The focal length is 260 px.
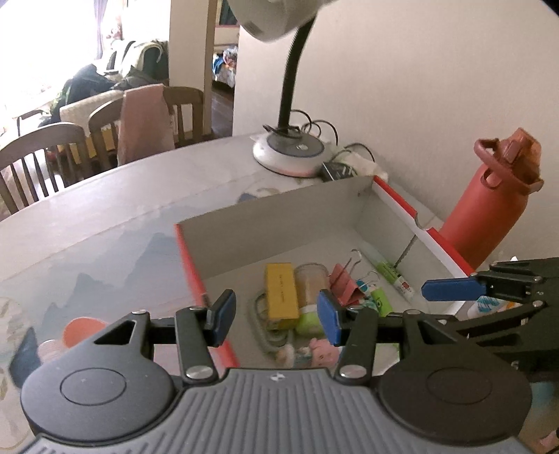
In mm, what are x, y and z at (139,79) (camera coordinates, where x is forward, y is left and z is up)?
(1269, 865, 970)

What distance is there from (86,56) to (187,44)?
8.722ft

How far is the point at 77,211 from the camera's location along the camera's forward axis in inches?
14.21

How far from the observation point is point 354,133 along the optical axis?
62.8 cm

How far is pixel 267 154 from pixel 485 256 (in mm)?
433

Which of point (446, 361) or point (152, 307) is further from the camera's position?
point (152, 307)

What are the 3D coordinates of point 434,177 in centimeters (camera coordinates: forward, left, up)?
(50.0, -34.9, 12.8)

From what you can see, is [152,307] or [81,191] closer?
[152,307]

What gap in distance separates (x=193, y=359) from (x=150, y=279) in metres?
0.27

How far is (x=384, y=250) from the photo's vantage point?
358 mm

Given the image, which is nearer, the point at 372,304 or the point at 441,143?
the point at 372,304

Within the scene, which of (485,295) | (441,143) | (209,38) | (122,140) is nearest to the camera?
(485,295)

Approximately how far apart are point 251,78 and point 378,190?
2.519 feet

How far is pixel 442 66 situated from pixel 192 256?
0.57 m

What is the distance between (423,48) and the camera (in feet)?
1.25

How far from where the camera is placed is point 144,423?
40mm

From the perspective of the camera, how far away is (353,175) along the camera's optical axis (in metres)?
0.49

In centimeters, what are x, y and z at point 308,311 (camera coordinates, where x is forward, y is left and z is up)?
(26.1, -3.2, -7.9)

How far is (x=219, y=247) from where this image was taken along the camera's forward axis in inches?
11.23

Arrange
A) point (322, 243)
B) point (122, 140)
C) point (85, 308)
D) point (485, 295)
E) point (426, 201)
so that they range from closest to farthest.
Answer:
1. point (485, 295)
2. point (85, 308)
3. point (322, 243)
4. point (426, 201)
5. point (122, 140)

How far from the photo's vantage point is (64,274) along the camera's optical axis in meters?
0.28

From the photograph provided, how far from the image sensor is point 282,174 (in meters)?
0.49

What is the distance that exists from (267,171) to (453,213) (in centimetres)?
34.2
